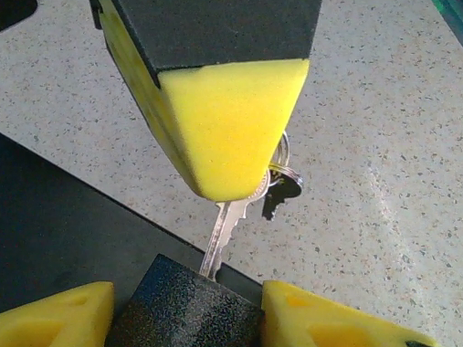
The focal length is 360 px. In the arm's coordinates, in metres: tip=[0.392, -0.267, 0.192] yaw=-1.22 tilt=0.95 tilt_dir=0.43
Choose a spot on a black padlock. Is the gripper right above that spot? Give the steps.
Black padlock: pixel (182, 331)
Where the gripper would land: (184, 304)
Gap right in the picture ≈ 0.000 m
Gap up in the picture ≈ -0.008 m
Picture right, in the arm's axes = (cos(yaw), sin(yaw)) = (cos(-1.22), sin(-1.22)) = (0.344, -0.939)
Picture up, in the arm's axes = (-sin(yaw), cos(yaw)) = (0.939, 0.344)
Move = gap right * picture right + gap up * picture up = 0.000 * (0.344, -0.939) + (-0.008) * (0.939, 0.344) = (-0.008, -0.003) m
Goal = tip + move = (0.392, -0.267) + (-0.008, -0.003) = (0.384, -0.270) m
Distance to move = sqrt((-0.008)^2 + (-0.003)^2) = 0.009 m
Lined up (within 0.02 m)? 0.009 < 0.02, so yes
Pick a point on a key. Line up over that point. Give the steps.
Key: pixel (221, 234)
Where the gripper would land: (184, 304)
Gap right in the picture ≈ 0.011 m
Gap up in the picture ≈ 0.017 m
Picture right, in the arm's axes = (cos(yaw), sin(yaw)) = (cos(-1.22), sin(-1.22)) = (0.344, -0.939)
Picture up, in the arm's axes = (-sin(yaw), cos(yaw)) = (0.939, 0.344)
Move = gap right * picture right + gap up * picture up = 0.011 * (0.344, -0.939) + 0.017 * (0.939, 0.344) = (0.020, -0.004) m
Goal = tip + move = (0.392, -0.267) + (0.020, -0.004) = (0.412, -0.271) m
Distance to move = sqrt(0.020^2 + (-0.004)^2) = 0.02040 m
Already lined up (within 0.02 m)? 0.02040 >= 0.02, so no
